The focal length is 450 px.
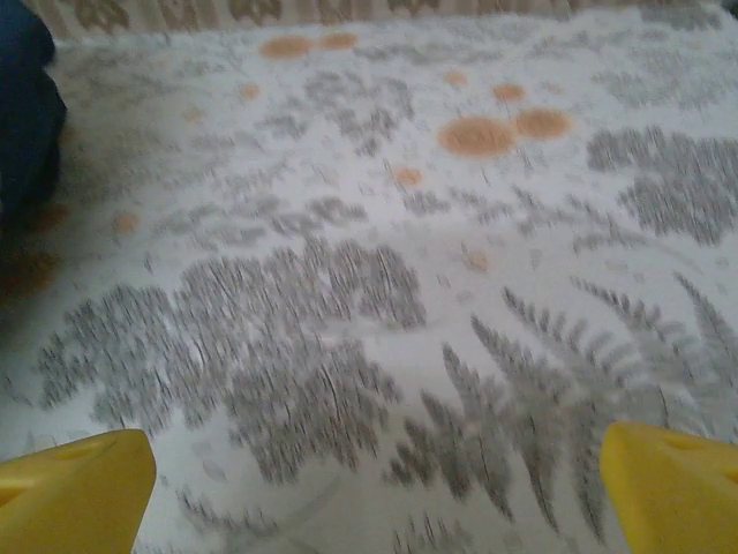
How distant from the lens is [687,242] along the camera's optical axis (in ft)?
0.650

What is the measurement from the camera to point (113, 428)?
15.8 cm

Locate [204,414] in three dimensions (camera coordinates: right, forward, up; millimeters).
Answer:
(-60, 159, -49)

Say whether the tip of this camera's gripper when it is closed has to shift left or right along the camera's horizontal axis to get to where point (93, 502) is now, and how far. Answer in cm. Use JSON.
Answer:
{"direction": "left", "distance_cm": 4.8}

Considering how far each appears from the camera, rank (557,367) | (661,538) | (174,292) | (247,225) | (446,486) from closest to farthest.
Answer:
(661,538) < (446,486) < (557,367) < (174,292) < (247,225)

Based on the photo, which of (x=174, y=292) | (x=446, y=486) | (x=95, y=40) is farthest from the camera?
(x=95, y=40)

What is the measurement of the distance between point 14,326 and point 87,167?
11.0 centimetres

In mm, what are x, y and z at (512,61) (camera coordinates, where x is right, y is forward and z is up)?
(97, 311, 149)

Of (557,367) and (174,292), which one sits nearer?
(557,367)

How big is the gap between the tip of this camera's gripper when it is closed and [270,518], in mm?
67

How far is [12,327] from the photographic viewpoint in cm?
18.9

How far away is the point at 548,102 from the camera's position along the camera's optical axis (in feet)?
0.906

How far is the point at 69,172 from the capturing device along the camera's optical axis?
10.13 inches

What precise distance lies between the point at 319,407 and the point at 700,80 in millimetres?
310

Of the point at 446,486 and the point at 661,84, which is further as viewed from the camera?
the point at 661,84

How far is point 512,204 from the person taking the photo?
220mm

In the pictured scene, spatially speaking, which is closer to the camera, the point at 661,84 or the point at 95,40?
the point at 661,84

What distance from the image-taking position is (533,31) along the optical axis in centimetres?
33.9

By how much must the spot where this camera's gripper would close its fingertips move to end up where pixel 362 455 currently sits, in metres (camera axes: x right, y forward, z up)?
(-0.004, 0.054, -0.023)

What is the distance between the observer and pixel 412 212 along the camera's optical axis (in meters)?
0.220

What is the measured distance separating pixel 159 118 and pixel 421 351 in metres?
0.236

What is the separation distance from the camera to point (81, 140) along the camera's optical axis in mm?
278

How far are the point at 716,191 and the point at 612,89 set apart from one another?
0.331 ft

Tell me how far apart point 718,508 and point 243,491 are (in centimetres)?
12.5

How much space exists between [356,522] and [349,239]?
0.390 ft

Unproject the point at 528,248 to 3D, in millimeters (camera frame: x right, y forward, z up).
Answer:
(70, 201, 12)

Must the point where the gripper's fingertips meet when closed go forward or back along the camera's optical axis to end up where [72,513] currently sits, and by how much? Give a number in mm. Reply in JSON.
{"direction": "back", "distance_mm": 23}
